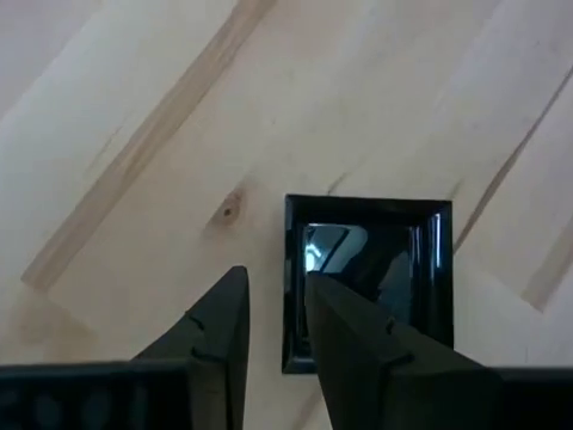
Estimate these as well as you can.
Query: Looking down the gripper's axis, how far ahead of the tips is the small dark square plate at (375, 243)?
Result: 38 mm
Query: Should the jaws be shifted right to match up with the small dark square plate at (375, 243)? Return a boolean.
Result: True
